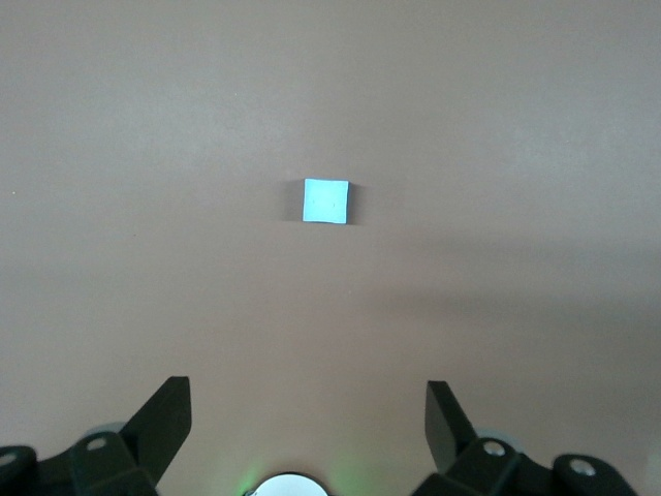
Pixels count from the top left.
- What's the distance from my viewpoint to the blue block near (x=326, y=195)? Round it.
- 22 inches
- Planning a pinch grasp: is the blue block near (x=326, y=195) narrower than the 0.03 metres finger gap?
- no
